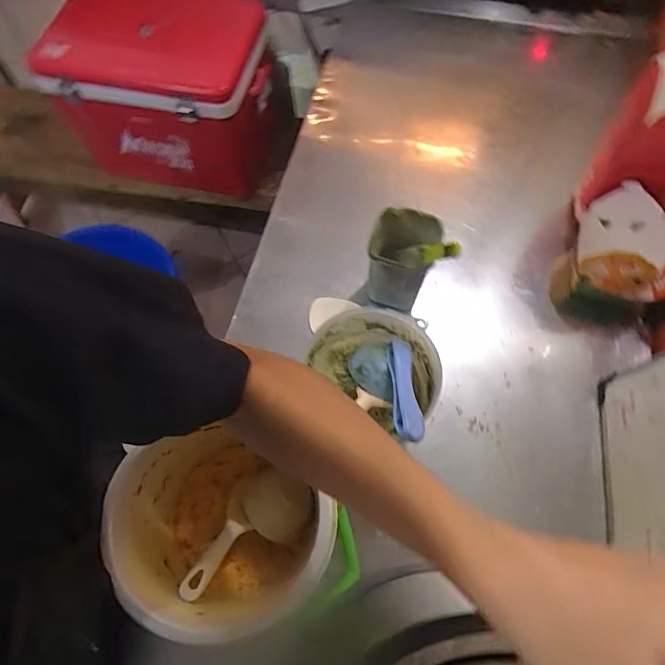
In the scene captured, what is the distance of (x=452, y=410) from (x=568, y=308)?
272mm

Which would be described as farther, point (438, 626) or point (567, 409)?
point (567, 409)

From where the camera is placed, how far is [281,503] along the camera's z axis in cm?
59.0

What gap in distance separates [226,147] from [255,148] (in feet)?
0.267

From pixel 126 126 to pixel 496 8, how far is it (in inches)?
35.05

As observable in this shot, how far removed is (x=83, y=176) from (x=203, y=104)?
2.098 feet

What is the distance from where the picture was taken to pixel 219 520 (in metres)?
0.620

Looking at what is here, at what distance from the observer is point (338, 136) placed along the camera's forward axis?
102.6cm

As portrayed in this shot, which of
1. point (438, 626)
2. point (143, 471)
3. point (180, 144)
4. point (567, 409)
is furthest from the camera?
point (180, 144)

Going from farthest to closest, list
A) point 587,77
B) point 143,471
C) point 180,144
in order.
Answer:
1. point 180,144
2. point 587,77
3. point 143,471

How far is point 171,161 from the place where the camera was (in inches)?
48.53

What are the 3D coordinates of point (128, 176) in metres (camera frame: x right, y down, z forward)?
(-0.599, -0.458, 1.351)

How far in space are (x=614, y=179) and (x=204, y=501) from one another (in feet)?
2.422

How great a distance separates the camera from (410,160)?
0.915m

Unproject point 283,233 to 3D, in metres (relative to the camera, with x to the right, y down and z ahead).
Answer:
(-0.091, -0.184, 0.866)

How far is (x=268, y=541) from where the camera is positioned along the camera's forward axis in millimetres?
587

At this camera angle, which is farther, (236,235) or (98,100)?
(236,235)

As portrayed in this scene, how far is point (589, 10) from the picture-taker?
38.96 inches

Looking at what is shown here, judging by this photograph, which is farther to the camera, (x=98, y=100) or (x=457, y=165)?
(x=98, y=100)

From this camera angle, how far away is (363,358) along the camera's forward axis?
618 millimetres

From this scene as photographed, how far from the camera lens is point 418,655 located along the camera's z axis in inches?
13.54

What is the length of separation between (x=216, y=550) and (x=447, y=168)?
766 millimetres

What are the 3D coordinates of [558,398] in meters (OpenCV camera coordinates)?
(0.345, 0.100, 0.736)
